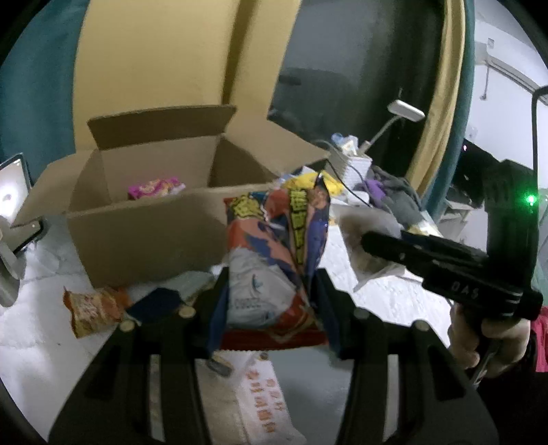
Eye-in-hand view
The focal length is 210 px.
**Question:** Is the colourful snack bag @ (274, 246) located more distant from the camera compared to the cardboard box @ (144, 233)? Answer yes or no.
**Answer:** No.

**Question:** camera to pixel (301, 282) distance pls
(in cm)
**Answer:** 11.1 cm.

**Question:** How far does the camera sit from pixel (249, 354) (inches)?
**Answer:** 6.4 in.

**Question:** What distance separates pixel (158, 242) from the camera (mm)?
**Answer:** 207 mm.

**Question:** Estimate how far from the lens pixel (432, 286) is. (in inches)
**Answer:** 3.7 in.

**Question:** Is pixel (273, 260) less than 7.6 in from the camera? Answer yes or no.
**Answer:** Yes.

